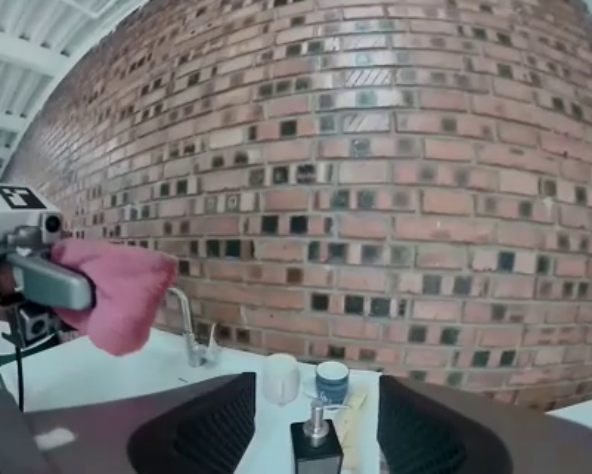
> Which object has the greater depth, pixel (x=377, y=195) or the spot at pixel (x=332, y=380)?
pixel (x=377, y=195)
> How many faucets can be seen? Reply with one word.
One
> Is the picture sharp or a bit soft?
The picture is a bit soft, with fine details looking smudged.
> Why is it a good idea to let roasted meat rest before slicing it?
Resting helps the meat keep more of its juices when it is cut.
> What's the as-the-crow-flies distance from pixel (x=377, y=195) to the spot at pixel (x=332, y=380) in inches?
~16.3 in
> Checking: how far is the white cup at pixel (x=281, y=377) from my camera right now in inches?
~16.8 in
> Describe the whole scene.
A white counter stands in front of a tall brick wall made of reddish bricks mixed with darker ones. A faucet and a few small items, including a white cup and a blue one, are on the counter. On the left, a robotic gripper holds a pink cloth-like item, and dark gripper fingers show at the bottom.
